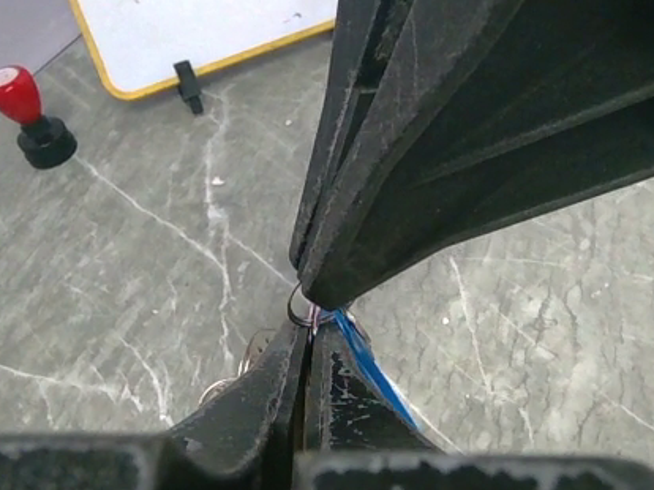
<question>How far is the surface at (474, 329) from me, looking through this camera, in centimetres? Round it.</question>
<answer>35 cm</answer>
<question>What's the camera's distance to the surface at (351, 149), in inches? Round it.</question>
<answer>4 in</answer>
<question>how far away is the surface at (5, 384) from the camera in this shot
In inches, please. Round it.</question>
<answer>15 in</answer>
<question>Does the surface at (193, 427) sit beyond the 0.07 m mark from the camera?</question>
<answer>yes</answer>
